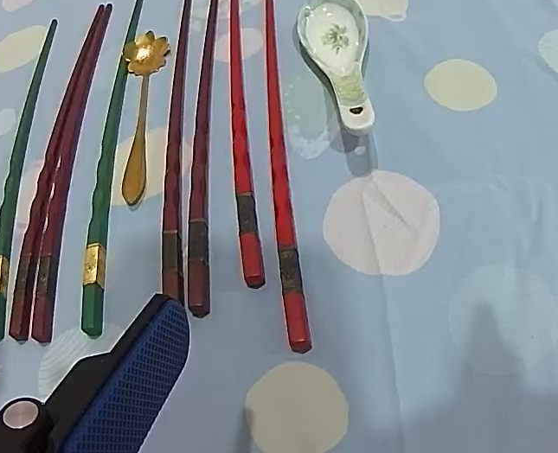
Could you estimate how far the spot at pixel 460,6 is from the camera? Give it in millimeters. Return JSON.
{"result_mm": 275}

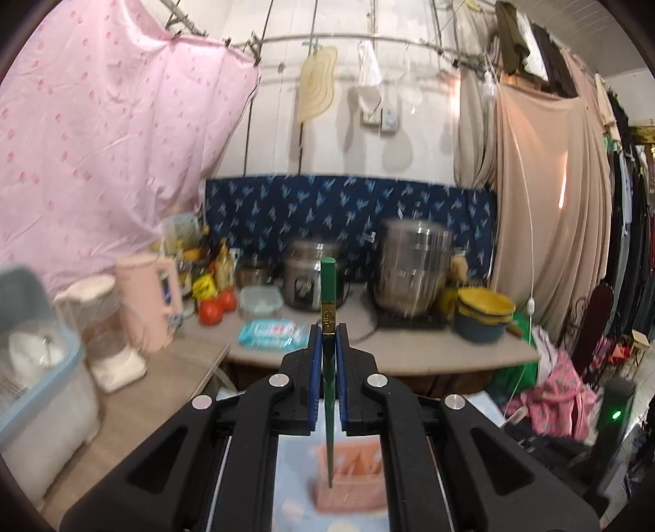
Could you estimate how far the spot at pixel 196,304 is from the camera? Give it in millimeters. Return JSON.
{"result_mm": 813}

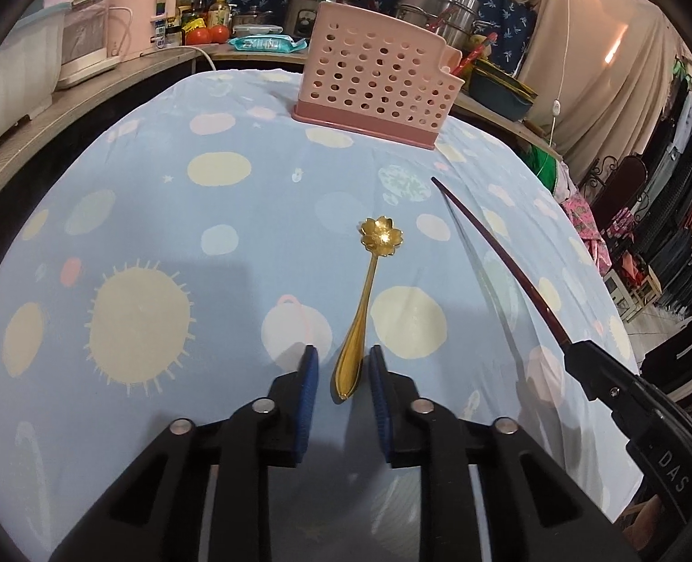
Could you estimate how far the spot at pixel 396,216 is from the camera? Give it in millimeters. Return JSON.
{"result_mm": 203}

